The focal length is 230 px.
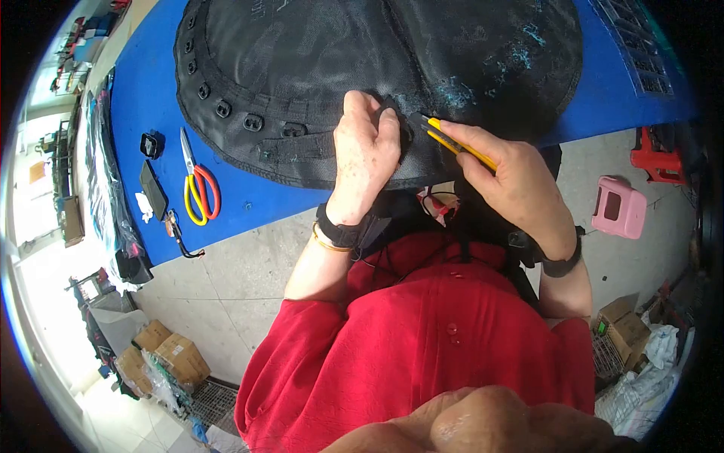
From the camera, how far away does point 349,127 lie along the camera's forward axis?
0.758 ft

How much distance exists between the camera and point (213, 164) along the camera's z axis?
35.9 cm

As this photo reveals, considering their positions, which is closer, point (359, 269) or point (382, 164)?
point (382, 164)

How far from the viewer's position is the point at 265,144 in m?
0.324

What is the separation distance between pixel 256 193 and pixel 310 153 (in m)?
0.120

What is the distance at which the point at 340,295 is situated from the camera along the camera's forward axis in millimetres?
329

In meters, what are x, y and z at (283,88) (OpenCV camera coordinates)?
(-0.115, -0.202, 0.298)

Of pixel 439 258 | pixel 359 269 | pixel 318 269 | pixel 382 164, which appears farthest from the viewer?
pixel 359 269

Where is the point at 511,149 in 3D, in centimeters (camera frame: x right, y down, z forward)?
(13.9, -6.5, 17.2)

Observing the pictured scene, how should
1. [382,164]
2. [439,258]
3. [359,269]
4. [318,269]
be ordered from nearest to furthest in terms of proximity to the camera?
[382,164]
[318,269]
[439,258]
[359,269]

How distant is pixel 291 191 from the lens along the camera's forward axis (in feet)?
1.124

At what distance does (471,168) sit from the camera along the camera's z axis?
223mm

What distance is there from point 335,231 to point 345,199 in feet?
0.144

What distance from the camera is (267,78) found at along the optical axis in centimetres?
29.8

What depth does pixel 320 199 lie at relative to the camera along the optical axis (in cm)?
33.8

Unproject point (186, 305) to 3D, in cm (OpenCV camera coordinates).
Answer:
(-169.7, 82.3, 168.6)

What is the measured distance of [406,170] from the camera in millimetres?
298

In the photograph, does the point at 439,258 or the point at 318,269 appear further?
the point at 439,258

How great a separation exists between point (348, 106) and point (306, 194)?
0.151m

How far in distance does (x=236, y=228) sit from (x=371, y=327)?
0.313 meters

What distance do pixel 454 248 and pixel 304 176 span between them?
10.78 inches

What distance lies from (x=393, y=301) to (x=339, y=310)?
11.8 centimetres
